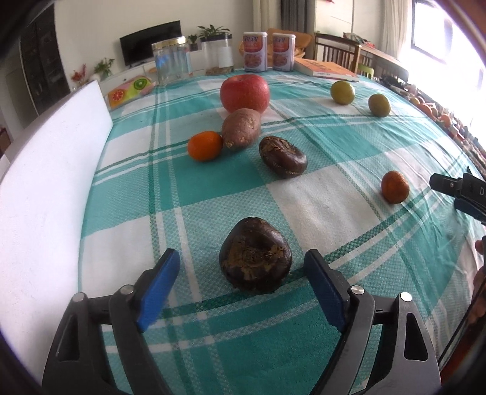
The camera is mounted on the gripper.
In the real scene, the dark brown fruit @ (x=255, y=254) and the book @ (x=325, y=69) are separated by 23 inches, point to point.
